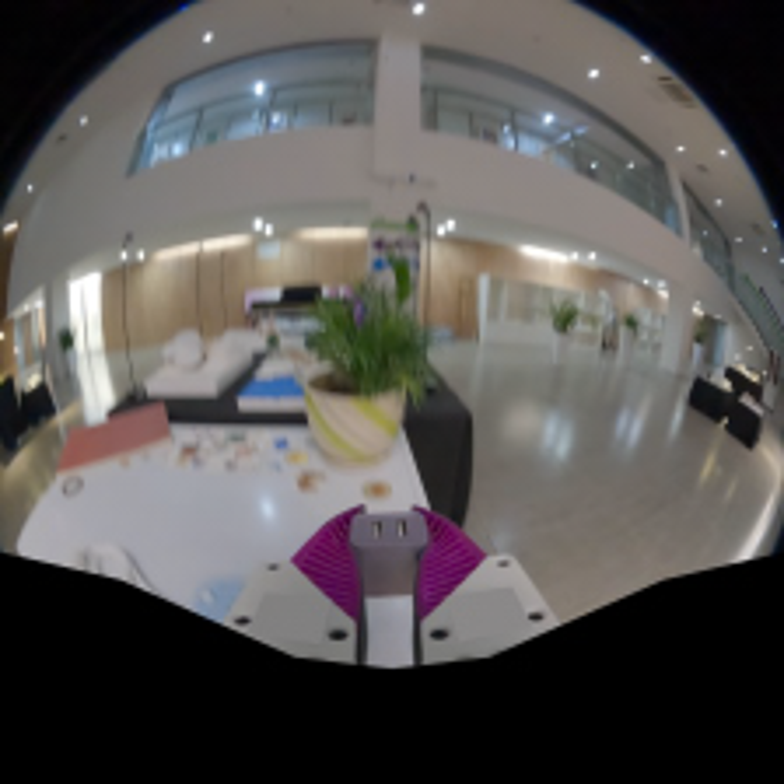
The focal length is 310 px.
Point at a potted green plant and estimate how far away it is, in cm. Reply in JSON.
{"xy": [372, 348], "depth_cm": 44.9}
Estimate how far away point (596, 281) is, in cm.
537.9
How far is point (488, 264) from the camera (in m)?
5.147
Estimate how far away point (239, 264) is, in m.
4.625
